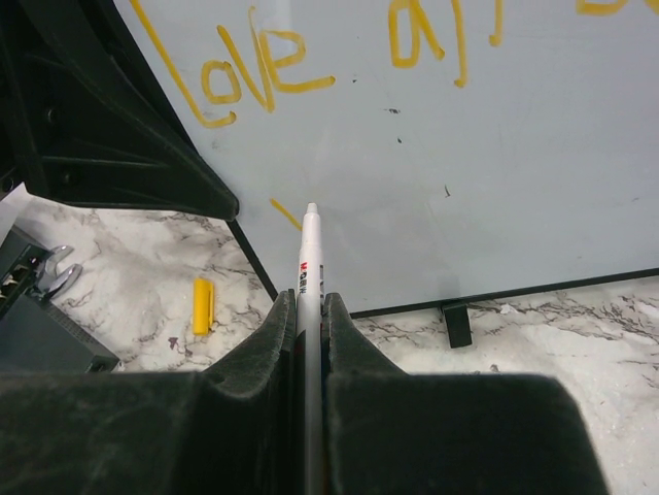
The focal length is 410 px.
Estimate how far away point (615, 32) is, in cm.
13.7
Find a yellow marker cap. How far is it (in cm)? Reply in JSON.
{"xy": [204, 289], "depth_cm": 30.1}
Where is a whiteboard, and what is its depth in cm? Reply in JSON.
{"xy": [488, 167], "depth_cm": 17.7}
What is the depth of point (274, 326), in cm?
11.2
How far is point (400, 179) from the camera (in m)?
0.183
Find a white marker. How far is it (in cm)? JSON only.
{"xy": [310, 281], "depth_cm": 15.0}
